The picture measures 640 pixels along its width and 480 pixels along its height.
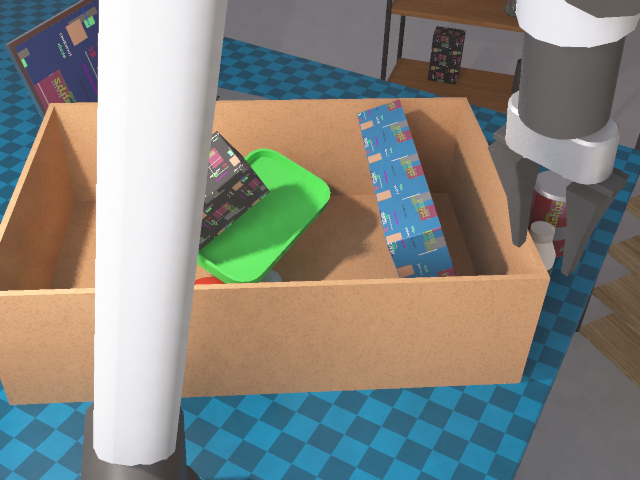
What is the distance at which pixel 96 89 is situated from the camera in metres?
1.31

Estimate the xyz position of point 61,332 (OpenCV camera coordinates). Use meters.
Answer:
(-0.275, 0.098, 0.806)

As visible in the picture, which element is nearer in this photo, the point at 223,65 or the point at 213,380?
the point at 213,380

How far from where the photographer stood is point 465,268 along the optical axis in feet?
3.53

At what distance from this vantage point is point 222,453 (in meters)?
0.83

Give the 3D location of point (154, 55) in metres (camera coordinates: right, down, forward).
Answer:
(-0.091, -0.101, 0.417)

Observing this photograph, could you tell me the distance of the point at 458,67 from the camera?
2.55 m

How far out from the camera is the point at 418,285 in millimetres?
803

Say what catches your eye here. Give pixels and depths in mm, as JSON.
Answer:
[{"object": "tray", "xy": [266, 221], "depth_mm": 1007}]

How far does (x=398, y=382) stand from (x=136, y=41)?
0.59 metres

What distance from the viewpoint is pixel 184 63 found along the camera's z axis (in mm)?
424

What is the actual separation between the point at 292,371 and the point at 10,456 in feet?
1.04

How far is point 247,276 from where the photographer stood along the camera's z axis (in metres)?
0.95

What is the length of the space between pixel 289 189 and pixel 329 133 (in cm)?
13.6

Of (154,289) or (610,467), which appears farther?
(610,467)

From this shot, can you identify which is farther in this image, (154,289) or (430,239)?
(430,239)

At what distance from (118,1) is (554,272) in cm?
82.2

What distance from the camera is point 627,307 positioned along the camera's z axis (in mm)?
1967
